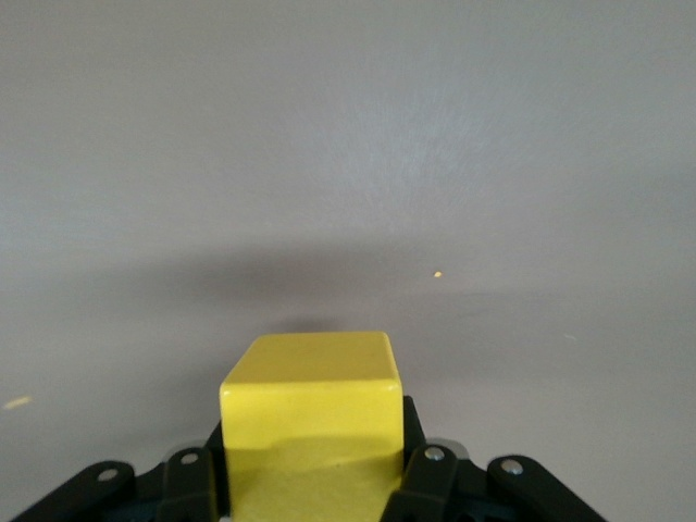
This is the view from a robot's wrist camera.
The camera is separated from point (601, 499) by twenty-three centimetres.
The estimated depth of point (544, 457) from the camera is twenty-three centimetres.
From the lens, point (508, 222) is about twenty-one centimetres away.
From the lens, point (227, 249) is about twenty-two centimetres away.
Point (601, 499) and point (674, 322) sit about eleven centimetres from each other.
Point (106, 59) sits twenty centimetres from the camera.
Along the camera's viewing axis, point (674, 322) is twenty-two centimetres out.
